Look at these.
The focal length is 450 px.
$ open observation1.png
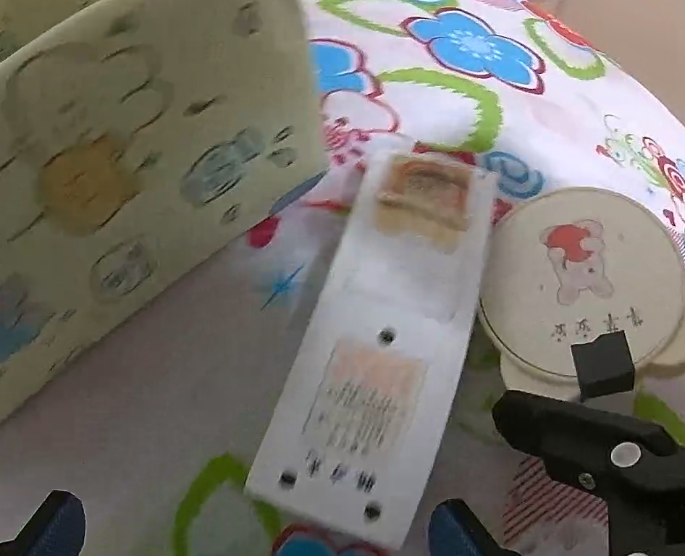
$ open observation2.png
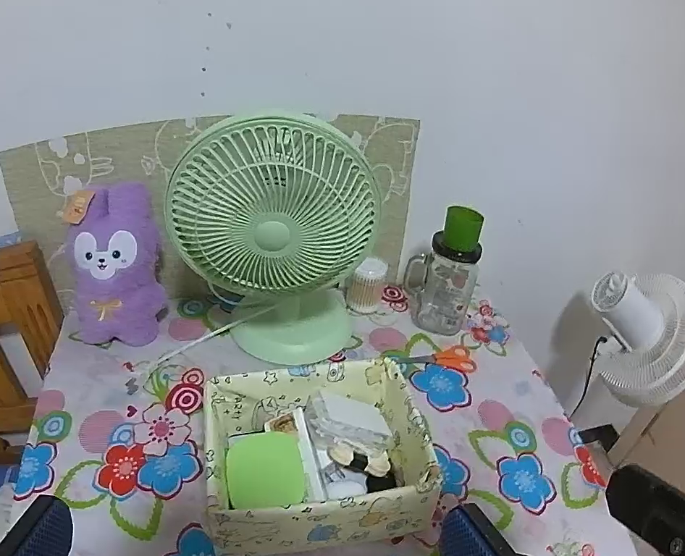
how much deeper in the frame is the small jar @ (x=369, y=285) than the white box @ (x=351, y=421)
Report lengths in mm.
248
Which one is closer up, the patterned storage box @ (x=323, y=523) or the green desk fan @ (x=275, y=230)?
patterned storage box
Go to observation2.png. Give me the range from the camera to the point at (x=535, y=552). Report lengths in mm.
376
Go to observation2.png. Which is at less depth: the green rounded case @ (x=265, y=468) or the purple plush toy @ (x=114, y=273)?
green rounded case
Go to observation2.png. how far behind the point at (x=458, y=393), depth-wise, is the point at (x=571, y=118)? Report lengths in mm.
122
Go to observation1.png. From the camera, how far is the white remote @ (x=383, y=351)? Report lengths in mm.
117
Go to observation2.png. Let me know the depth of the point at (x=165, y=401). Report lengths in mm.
494
